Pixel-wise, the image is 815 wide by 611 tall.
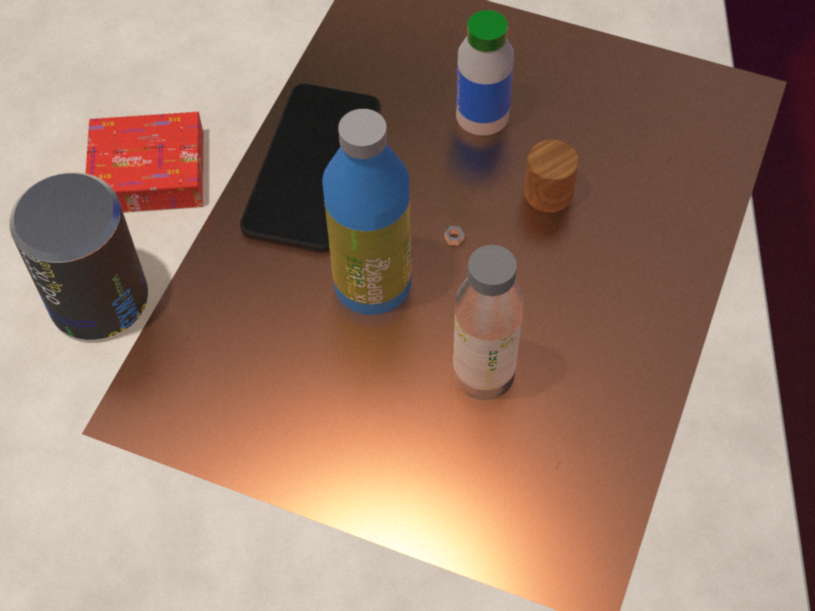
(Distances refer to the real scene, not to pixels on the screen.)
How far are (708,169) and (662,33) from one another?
0.481ft

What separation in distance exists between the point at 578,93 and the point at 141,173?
0.357m

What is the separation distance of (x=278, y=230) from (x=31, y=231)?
7.65 inches

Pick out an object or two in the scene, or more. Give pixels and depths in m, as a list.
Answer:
- box (149, 159): 0.987 m
- bottle (368, 216): 0.838 m

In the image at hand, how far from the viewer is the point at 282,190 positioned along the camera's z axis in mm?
993

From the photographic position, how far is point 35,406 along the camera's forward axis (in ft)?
2.974

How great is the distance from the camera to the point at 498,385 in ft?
2.918

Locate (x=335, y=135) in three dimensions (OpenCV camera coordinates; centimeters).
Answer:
(-5.7, -13.5, 102.1)

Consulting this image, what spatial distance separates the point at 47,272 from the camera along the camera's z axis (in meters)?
0.856

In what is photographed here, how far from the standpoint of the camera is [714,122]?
1033mm

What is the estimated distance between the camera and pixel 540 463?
2.880 feet

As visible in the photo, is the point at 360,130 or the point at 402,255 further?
the point at 402,255

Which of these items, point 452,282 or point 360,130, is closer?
point 360,130

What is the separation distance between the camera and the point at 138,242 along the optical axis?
3.213ft

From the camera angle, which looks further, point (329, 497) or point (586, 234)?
point (586, 234)

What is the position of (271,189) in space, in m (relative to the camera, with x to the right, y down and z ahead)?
(-0.105, -0.089, 0.993)

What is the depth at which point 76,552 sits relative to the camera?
84.9 cm

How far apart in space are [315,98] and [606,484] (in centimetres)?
39.5
